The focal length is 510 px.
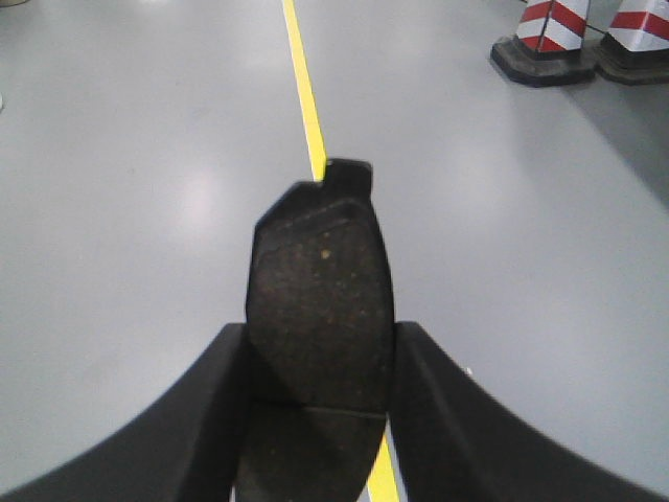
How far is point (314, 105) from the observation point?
2036 millimetres

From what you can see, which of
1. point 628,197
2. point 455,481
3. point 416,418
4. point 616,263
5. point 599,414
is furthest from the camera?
point 628,197

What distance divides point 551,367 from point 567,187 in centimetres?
67.8

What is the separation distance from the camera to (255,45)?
2.406 metres

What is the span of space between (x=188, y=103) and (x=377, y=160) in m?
0.831

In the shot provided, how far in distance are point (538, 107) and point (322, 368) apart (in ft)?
6.825

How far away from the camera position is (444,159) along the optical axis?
5.768 ft

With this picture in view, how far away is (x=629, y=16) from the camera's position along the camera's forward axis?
2.097 m

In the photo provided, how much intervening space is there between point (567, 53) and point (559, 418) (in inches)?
62.67

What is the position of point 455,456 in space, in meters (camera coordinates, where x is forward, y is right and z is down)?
(0.087, 0.023, 0.038)

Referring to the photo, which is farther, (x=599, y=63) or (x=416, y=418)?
(x=599, y=63)

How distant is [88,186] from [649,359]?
5.494 ft

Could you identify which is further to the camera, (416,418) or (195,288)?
(195,288)

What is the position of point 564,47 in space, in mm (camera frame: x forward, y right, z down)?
(2096, 991, -736)

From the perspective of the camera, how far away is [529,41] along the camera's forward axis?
6.986 ft

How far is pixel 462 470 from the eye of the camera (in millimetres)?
83

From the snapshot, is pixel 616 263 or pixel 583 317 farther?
pixel 616 263

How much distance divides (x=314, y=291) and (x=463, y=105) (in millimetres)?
2014

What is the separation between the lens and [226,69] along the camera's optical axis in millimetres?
2251

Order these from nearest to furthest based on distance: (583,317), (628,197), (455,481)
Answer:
1. (455,481)
2. (583,317)
3. (628,197)

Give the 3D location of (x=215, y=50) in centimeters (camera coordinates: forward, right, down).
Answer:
(238.5, -48.7, -82.4)

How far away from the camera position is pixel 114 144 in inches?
73.76

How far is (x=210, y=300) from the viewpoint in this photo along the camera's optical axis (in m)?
1.347
